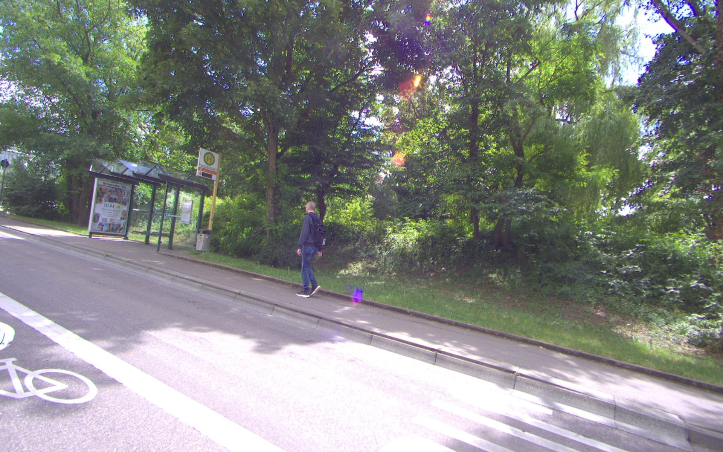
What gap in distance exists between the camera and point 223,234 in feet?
50.4

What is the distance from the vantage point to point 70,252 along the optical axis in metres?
10.5

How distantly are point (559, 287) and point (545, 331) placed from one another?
174 inches

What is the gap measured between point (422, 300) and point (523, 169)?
6.20m

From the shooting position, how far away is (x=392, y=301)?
7.98 metres

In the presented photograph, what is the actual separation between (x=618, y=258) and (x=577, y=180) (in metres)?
2.90

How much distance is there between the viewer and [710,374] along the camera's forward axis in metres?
5.42

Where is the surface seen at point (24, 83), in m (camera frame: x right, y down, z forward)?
(-15.80, -6.84, 17.33)

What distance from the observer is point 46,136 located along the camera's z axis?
1574cm

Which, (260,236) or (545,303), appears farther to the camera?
(260,236)

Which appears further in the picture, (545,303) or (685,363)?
(545,303)

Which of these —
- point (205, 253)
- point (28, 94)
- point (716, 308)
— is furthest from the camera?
point (28, 94)

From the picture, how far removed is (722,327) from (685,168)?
3.27 meters

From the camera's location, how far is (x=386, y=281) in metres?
12.0

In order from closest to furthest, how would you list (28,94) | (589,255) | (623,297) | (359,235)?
(623,297)
(589,255)
(359,235)
(28,94)

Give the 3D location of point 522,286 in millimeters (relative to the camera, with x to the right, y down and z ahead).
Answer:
(4798, 1472, 11217)

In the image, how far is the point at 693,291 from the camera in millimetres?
9202

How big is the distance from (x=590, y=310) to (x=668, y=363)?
12.9 ft

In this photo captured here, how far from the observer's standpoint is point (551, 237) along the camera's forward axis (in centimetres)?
1104

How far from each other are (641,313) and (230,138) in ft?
52.2

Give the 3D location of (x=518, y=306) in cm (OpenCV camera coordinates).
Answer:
(415, 180, 994)

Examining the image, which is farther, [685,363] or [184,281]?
[184,281]

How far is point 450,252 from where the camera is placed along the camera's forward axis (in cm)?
1365
